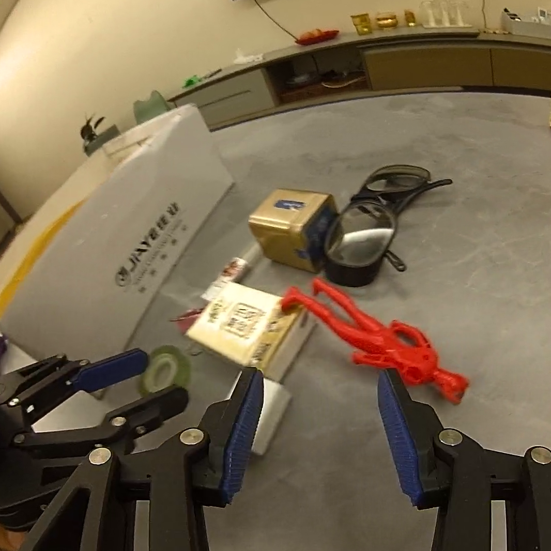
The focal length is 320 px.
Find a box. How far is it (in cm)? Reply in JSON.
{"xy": [291, 222], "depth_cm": 21.9}
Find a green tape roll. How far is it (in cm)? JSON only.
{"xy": [167, 369], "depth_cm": 22.5}
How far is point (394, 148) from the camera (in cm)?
33.6
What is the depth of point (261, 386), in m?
0.116
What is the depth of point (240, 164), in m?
0.423
